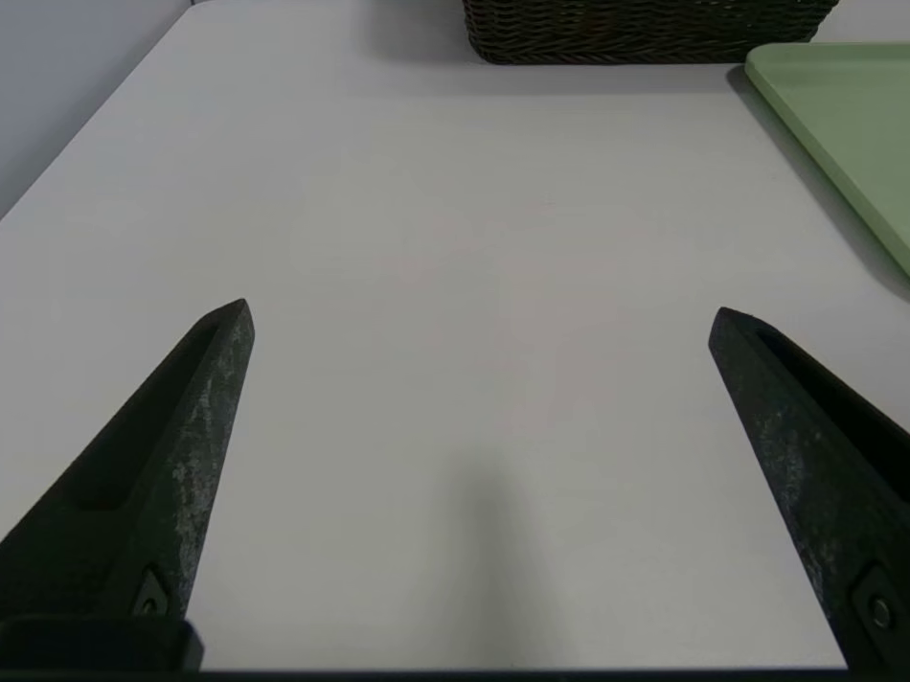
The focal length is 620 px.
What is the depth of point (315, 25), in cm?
50.0
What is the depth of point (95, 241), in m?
0.296
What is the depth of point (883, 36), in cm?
46.3
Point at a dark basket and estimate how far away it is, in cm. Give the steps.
Position in the image: (645, 30)
Opposite edges: (466, 28), (817, 28)
Apparent span = 817 - 466 = 351 px
Real span ≈ 23.7 cm
Distance = focal length * real span / apparent span = 620 * 23.7 / 351 = 41.9 cm
